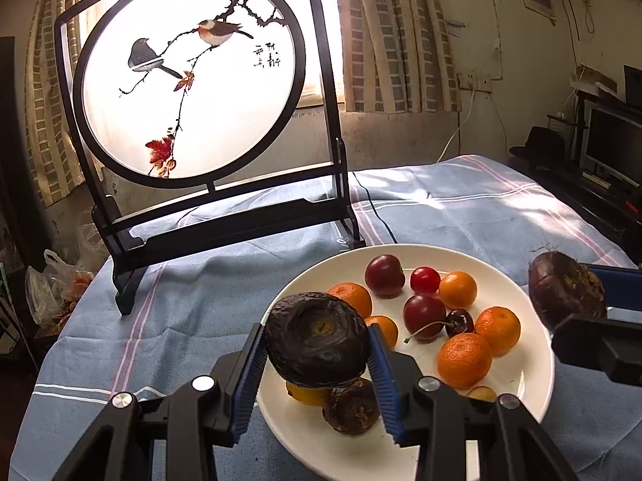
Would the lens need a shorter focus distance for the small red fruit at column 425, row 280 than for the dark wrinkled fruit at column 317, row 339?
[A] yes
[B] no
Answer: B
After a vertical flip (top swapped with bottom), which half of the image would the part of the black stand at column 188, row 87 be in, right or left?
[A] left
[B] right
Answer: A
